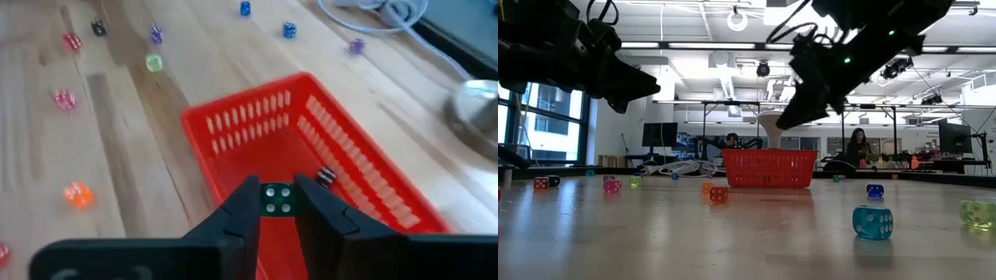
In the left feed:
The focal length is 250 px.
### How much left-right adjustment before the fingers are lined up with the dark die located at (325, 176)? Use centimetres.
4.7 cm to the right, approximately.

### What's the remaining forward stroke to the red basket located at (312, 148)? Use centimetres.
About 11.4 cm, forward only.

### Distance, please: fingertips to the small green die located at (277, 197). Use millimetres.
Looks like 12 mm.

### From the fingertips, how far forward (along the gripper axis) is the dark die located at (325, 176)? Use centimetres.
8.4 cm from the fingertips.

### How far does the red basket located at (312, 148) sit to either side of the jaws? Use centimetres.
4.2 cm to the right, approximately.

